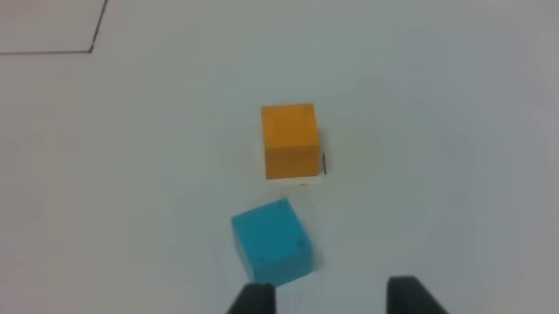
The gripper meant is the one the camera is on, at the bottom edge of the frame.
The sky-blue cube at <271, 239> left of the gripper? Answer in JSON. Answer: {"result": true}
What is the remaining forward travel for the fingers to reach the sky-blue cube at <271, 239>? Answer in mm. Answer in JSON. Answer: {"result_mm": 222}
